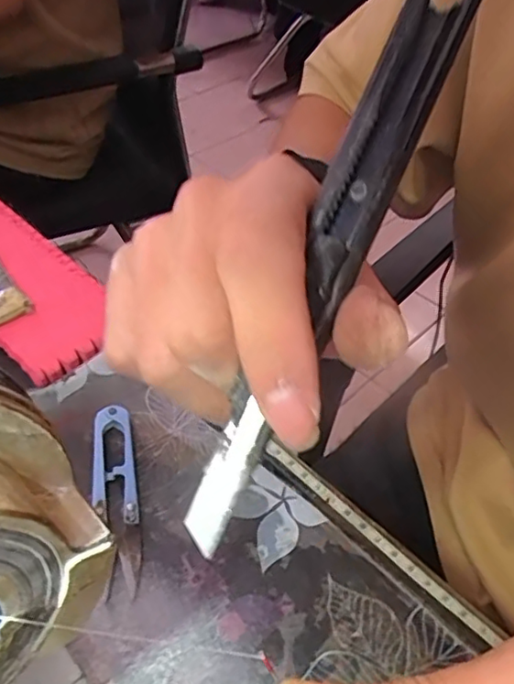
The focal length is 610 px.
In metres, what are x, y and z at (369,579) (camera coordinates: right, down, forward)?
(0.054, 0.114, 0.295)

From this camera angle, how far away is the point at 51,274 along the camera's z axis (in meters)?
0.409

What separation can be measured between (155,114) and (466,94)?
692 mm

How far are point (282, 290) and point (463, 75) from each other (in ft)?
0.800

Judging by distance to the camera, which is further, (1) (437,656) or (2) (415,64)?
(1) (437,656)

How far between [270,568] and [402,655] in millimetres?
69

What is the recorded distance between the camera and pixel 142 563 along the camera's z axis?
0.292 m

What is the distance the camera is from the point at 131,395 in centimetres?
35.7

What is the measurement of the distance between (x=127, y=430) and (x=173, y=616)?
4.02 inches

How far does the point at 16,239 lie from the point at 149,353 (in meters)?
0.312

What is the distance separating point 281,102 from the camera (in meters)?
1.937

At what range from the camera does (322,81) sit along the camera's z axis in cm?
38.8

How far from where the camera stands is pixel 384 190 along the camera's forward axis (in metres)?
0.151

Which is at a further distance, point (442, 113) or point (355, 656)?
point (442, 113)

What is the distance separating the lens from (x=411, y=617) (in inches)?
11.14

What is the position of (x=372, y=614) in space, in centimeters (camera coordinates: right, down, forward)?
(5.3, 12.6, 28.3)

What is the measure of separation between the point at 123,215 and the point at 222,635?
76.7 cm

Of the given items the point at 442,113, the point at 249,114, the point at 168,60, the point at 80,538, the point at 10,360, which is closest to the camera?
the point at 80,538

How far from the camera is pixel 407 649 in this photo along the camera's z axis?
27.3 cm

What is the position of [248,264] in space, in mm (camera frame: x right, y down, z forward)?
(-2, -17, 132)

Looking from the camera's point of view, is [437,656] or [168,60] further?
[168,60]

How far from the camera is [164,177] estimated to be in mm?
993

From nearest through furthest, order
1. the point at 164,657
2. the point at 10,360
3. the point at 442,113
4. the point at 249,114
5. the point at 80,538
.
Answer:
the point at 80,538 → the point at 164,657 → the point at 442,113 → the point at 10,360 → the point at 249,114
